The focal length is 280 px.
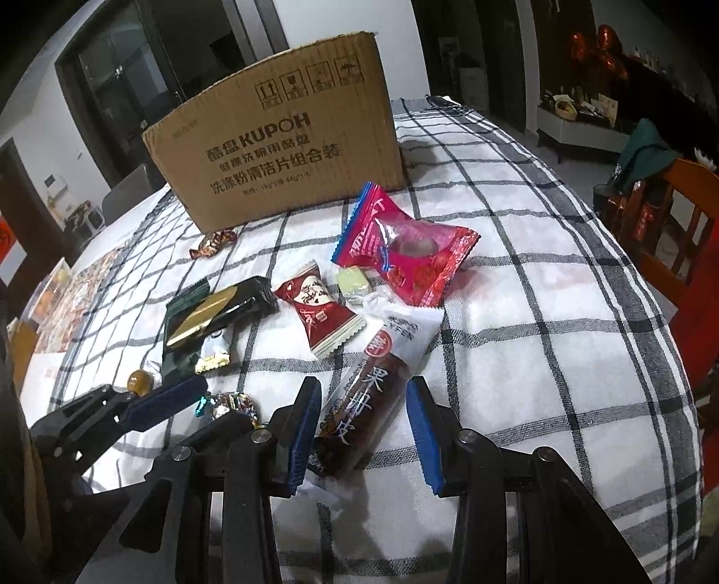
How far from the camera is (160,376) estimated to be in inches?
6.66

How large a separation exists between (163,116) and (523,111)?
2.895m

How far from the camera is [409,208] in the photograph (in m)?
0.217

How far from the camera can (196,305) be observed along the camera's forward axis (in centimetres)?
17.6

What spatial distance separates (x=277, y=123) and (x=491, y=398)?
0.788 feet

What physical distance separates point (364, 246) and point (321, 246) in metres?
0.064

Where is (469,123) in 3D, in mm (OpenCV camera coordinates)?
(166, -291, 339)

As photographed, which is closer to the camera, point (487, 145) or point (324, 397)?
point (324, 397)

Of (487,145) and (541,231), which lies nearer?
(541,231)

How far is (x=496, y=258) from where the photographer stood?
0.542ft

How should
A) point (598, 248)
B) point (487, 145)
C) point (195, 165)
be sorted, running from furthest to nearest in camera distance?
point (487, 145) → point (195, 165) → point (598, 248)

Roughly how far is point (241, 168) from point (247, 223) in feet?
0.227

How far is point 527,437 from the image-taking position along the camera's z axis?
0.099 metres

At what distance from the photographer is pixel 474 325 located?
0.140m

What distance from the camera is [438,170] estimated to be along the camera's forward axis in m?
0.250

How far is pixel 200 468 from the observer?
64 mm

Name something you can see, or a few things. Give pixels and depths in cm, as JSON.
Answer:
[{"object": "red-and-white packet", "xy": [321, 315], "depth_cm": 14.7}, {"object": "small pale green candy", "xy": [353, 283], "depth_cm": 16.7}, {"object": "pink-red pouch", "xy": [405, 256], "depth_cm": 14.9}, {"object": "long dark fruit-leather bar", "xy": [360, 418], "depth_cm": 11.1}]

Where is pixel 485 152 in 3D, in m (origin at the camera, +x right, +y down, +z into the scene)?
(0.142, -0.183, 0.261)
